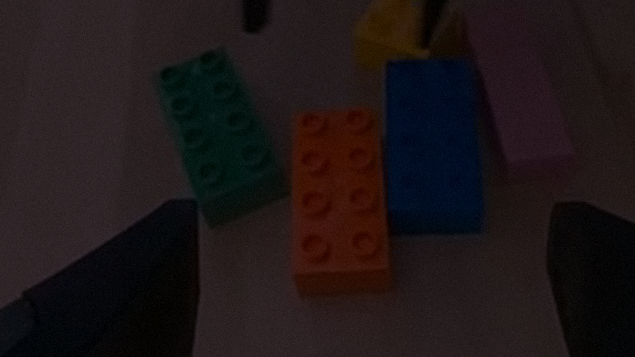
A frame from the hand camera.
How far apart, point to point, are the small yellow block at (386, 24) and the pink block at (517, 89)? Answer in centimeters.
5.6 centimetres
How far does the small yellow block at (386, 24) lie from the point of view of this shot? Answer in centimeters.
29.8 centimetres
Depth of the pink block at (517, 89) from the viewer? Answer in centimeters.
28.5 centimetres
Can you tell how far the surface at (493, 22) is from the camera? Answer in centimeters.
30.3 centimetres
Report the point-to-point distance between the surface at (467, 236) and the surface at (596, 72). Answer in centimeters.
9.0 centimetres
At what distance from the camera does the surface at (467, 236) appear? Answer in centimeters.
27.1 centimetres
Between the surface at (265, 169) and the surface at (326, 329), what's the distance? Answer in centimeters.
5.8 centimetres
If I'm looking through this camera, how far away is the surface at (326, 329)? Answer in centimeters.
26.0 centimetres
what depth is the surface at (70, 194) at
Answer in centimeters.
29.7 centimetres
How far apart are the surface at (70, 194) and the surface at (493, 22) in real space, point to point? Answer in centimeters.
17.9 centimetres
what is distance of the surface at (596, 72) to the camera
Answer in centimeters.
30.2 centimetres
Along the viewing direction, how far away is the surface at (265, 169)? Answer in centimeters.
27.2 centimetres
